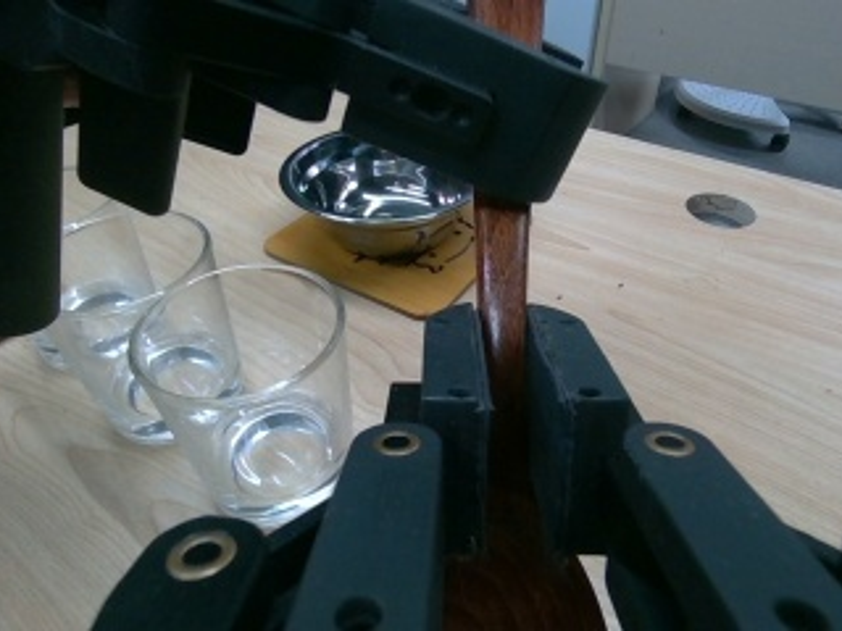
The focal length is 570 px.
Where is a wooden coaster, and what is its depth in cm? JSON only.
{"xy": [419, 282], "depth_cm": 34.9}
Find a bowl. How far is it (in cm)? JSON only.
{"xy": [388, 203], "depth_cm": 39.0}
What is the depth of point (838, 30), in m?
1.188
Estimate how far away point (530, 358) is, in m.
0.093
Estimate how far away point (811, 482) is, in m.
0.249
